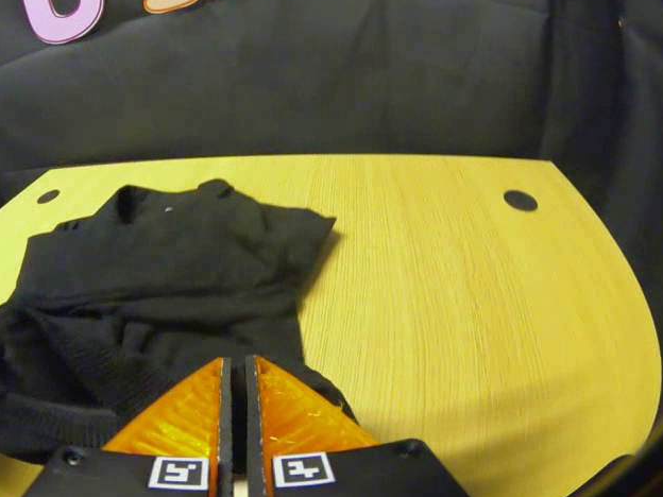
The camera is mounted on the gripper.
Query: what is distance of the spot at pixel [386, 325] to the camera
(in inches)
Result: 12.2 in
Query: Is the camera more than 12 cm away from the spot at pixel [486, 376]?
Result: yes
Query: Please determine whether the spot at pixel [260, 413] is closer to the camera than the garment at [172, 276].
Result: yes
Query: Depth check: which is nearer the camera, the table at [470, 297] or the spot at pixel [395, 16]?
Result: the table at [470, 297]
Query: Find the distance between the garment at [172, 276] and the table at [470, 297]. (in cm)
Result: 29.9 cm
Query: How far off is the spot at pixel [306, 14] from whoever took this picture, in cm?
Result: 44.7 cm
